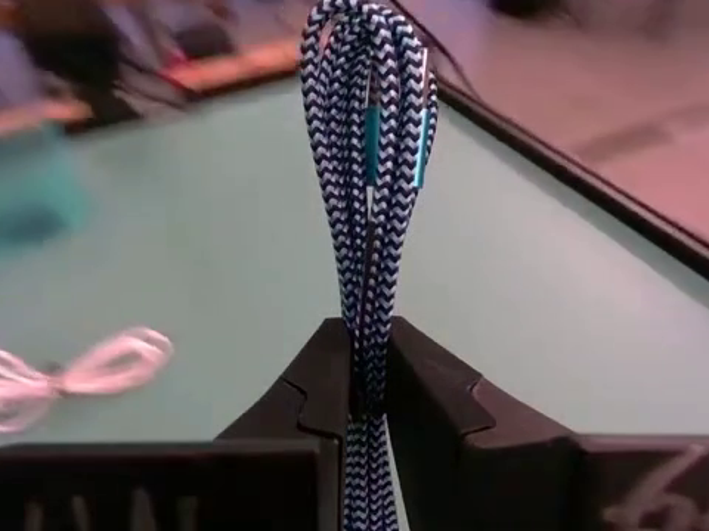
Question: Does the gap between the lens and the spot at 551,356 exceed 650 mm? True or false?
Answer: false

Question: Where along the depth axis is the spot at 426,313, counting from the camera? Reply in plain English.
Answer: In this image, the depth of the spot at 426,313 is roughly 328 mm.

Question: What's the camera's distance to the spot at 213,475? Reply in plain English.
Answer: The spot at 213,475 appears at a camera distance of 33 mm.

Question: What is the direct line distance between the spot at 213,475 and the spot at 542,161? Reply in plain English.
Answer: distance from the spot at 213,475 to the spot at 542,161 is roughly 457 mm

